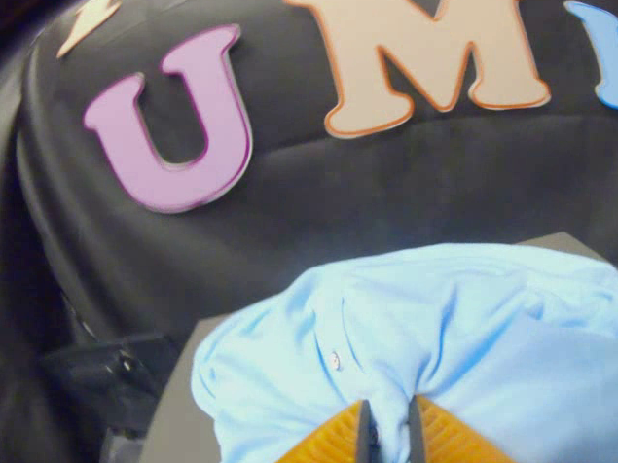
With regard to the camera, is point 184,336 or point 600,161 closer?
point 600,161

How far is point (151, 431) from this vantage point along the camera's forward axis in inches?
6.44

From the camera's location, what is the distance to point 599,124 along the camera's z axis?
333 millimetres

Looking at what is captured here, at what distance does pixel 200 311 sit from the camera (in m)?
0.57

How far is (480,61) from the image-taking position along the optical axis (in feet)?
1.06

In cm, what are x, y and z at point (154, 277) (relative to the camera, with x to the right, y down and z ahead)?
(-29.6, 8.1, 54.6)

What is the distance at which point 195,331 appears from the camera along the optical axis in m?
0.28

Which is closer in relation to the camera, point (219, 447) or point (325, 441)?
point (325, 441)

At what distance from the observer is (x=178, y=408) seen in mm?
181

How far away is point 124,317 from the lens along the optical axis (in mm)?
576

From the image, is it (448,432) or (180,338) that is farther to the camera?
(180,338)

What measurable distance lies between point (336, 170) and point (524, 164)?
275 mm

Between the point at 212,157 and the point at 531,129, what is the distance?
45.2 cm

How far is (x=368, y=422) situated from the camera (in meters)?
0.10

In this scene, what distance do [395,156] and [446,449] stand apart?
15.42 inches

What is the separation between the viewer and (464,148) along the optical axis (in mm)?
387

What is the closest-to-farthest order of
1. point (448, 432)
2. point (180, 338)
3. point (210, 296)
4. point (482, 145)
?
1. point (448, 432)
2. point (482, 145)
3. point (210, 296)
4. point (180, 338)

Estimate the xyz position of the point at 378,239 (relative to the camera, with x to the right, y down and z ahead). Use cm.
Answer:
(10.2, 1.3, 46.7)

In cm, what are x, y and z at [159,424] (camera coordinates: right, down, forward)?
(-12.0, 14.2, 16.9)

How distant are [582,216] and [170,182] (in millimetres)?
681

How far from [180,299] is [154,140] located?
1.065ft

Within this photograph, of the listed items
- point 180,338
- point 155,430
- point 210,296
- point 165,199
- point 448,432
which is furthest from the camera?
point 180,338

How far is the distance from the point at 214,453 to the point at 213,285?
0.41 m
